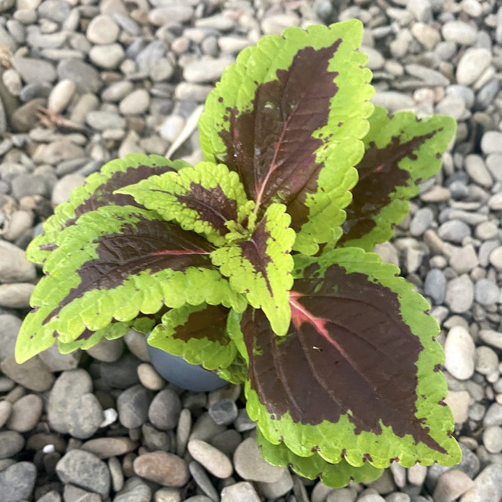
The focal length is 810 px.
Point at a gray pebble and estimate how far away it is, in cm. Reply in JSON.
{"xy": [66, 397], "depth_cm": 49.9}
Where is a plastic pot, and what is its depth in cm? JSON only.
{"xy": [183, 371], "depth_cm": 48.3}
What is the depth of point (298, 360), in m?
0.40
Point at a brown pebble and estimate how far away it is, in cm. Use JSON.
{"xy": [162, 468], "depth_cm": 47.6}
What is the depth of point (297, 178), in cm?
41.5
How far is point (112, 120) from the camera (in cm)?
62.6
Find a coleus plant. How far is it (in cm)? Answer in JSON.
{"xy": [270, 261], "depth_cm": 38.2}
